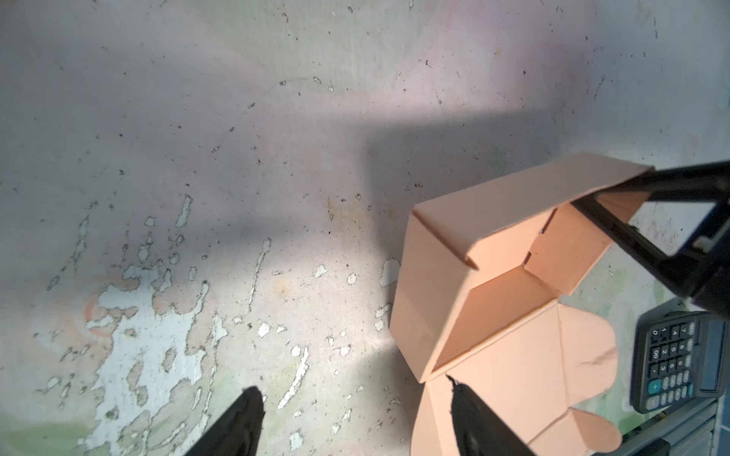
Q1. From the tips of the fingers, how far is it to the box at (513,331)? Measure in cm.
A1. 13.9 centimeters

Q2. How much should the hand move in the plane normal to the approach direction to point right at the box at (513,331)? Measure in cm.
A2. right by 11.0 centimeters and down by 4.5 centimeters

